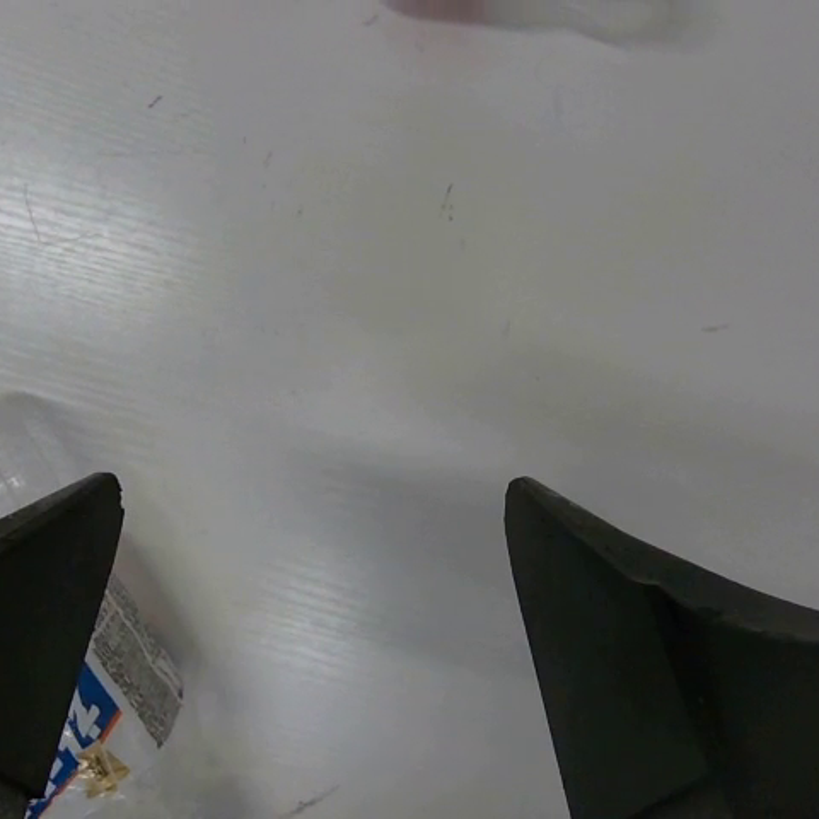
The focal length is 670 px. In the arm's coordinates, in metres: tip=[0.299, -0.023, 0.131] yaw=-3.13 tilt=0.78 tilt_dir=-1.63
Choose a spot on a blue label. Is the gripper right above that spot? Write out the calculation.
Blue label: at (94, 712)
Where the gripper would land: (302, 425)
Error right in the picture ~ -0.068 m
Error up in the picture ~ -0.085 m
Picture right, in the arm's axes = (cos(yaw), sin(yaw)) = (cos(-3.13), sin(-3.13)) = (-1.000, -0.012)
Picture up, in the arm's axes = (-sin(yaw), cos(yaw)) = (0.012, -1.000)
Move = error right * picture right + error up * picture up = -0.068 * (-1.000, -0.012) + (-0.085) * (0.012, -1.000) = (0.067, 0.086) m
Goal = tip + move = (0.299, -0.023) + (0.067, 0.086) = (0.366, 0.063) m
Length of the move = sqrt(0.067**2 + 0.086**2) = 0.109 m
Lined up (within 0.02 m)? 0.109 >= 0.02, so no
